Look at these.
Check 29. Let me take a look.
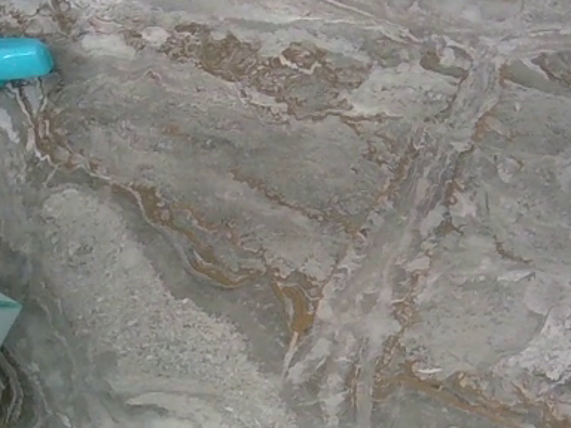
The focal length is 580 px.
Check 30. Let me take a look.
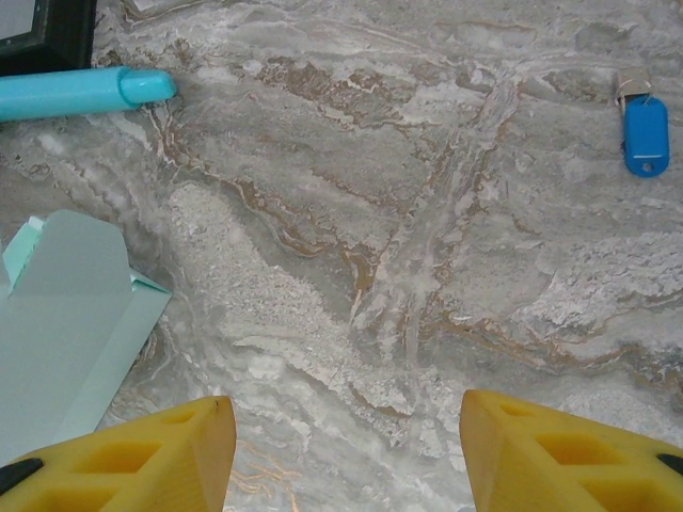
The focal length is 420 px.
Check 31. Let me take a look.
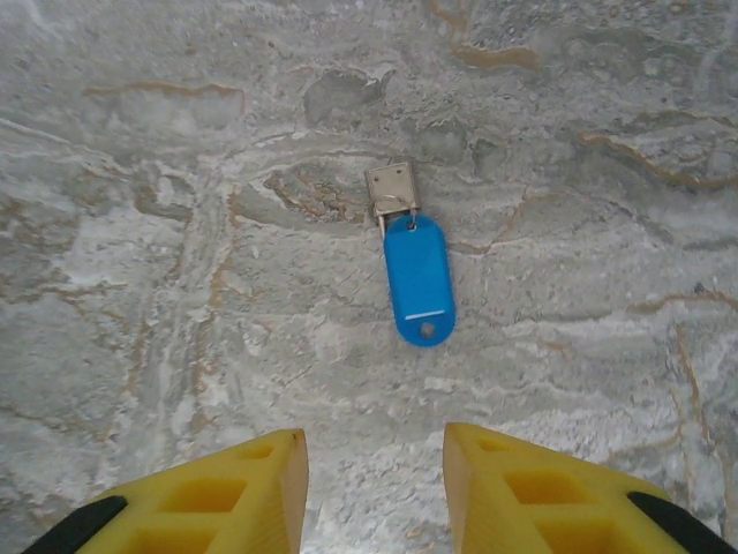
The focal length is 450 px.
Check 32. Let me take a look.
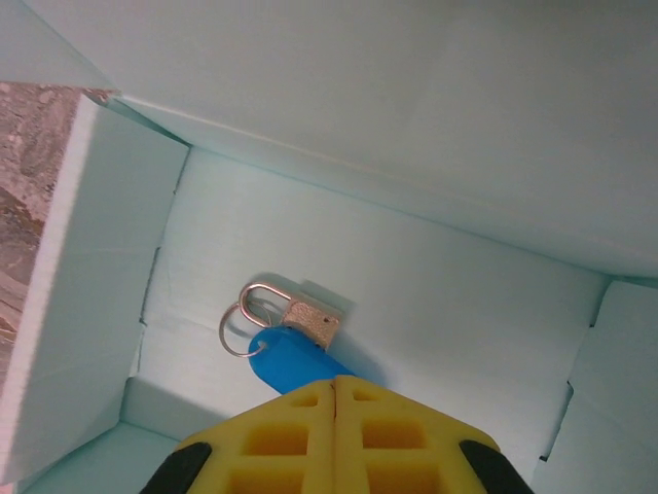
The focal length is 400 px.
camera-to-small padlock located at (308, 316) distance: 12.9 centimeters
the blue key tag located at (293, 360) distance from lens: 12.4 centimeters
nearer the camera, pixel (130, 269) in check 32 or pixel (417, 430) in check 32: pixel (417, 430) in check 32
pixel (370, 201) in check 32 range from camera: 12.9 centimeters
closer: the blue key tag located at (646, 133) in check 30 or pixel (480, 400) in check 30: pixel (480, 400) in check 30
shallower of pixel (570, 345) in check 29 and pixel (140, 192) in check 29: pixel (570, 345) in check 29
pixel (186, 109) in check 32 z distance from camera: 9.4 centimeters
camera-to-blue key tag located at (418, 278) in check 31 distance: 16.3 centimeters
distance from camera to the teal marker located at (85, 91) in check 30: 31.7 centimeters
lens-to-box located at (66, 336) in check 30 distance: 22.6 centimeters
